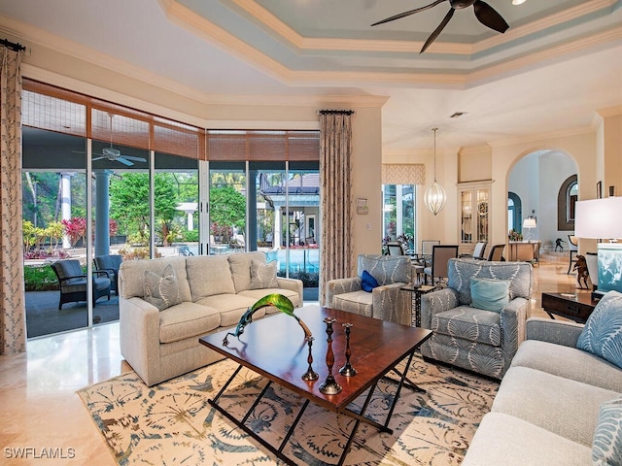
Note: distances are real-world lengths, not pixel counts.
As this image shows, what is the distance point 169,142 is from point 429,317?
4.26 m

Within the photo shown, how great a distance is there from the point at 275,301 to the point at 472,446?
4.06 feet

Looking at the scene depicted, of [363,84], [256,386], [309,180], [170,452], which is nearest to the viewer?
[170,452]

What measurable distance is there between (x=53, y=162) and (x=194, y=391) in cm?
329

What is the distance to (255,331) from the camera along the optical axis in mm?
2391

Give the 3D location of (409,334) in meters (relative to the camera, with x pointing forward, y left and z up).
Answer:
(2.24, -0.71, -0.74)

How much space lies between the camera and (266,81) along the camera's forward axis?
4.39 meters

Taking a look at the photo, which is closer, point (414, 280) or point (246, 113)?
point (414, 280)

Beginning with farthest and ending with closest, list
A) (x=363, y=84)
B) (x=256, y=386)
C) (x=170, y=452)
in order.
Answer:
(x=363, y=84)
(x=256, y=386)
(x=170, y=452)

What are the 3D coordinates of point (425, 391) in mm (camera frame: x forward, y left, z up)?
(2357, -872, -1213)

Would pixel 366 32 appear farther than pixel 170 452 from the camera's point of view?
Yes

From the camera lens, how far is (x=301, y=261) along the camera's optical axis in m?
5.61

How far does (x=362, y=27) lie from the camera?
11.8ft

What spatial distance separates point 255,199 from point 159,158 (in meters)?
1.56

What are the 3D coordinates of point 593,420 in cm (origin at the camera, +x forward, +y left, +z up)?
(127, -116, -77)

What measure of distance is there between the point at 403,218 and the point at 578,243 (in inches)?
151

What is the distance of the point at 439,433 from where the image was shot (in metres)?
1.89

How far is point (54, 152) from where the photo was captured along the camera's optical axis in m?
3.70

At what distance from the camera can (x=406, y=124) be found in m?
6.26

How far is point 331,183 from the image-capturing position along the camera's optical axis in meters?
4.96

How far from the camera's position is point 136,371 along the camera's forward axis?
267 centimetres

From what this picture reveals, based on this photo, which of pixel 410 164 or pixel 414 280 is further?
pixel 410 164

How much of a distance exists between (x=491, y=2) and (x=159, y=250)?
516 centimetres
